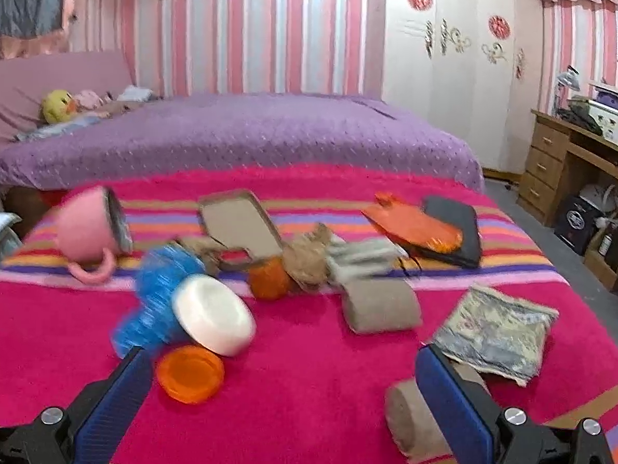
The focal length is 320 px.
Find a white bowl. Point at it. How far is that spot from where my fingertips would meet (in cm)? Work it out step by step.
Where the fingertips would meet: pixel (281, 343), depth: about 13.1 cm
White bowl: pixel (209, 309), depth: about 20.7 cm
Forward = object depth - fingertip depth = 20.7 - 13.1 = 7.6 cm
Right of the fingertips: about -4.8 cm
Down from the fingertips: about -0.2 cm
Distance = sqrt(forward^2 + right^2 + down^2) = sqrt(7.6^2 + (-4.8)^2 + (-0.2)^2) = 9.0 cm
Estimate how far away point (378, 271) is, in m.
0.28
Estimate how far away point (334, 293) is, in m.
0.28
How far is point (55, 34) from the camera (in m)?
1.28
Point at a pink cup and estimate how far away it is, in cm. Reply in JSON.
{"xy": [93, 232], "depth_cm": 27.3}
